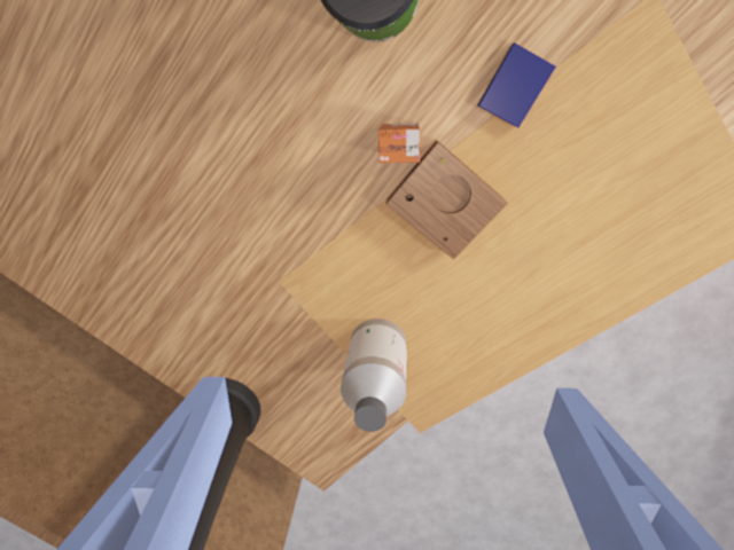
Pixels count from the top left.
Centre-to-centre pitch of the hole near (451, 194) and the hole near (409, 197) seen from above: 40 mm
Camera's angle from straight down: 24°
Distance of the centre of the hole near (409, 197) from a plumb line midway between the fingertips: 41 mm
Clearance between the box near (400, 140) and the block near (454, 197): 6 mm
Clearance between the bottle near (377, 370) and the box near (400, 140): 185 mm
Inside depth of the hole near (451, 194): 6 mm
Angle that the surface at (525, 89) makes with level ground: 0°
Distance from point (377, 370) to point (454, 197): 183 mm
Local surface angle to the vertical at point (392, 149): 90°
